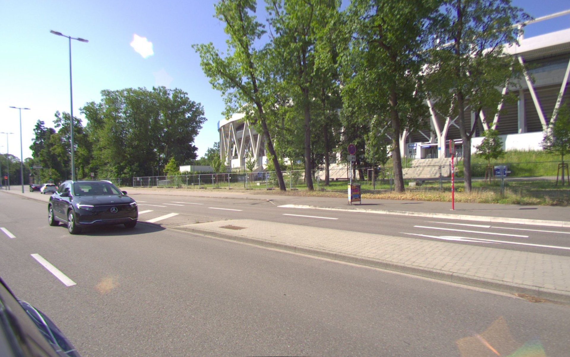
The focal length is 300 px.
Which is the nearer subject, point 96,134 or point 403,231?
point 403,231

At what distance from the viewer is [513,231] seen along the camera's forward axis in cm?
894

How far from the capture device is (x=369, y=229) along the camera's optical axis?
9486 mm

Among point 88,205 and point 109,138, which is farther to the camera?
point 109,138

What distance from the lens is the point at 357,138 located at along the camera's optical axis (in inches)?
1598

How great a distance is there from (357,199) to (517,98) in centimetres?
1061

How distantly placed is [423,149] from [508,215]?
57964 mm

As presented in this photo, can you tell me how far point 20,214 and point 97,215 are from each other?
31.7ft

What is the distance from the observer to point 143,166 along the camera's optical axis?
7072 cm

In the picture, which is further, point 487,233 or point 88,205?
point 88,205

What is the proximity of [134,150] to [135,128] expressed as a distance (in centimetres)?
508

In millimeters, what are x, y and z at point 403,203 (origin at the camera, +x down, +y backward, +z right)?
(1419, -16498, 6873)

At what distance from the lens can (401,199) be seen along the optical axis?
18583 millimetres

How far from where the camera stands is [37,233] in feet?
30.6

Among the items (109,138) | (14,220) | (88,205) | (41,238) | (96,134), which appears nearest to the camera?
(41,238)

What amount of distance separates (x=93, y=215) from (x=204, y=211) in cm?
680

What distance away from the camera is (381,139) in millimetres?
35517

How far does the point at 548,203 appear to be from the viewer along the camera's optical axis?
1396 centimetres

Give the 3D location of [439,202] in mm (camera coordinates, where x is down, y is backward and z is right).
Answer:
(1348, -16610, 8923)

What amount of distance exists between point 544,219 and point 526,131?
226 ft

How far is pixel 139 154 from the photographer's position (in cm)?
6911

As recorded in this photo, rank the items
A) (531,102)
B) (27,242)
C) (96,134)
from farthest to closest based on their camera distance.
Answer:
(96,134) > (531,102) > (27,242)

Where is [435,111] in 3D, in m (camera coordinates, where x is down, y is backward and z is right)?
(-4.02, -18.49, 9.66)
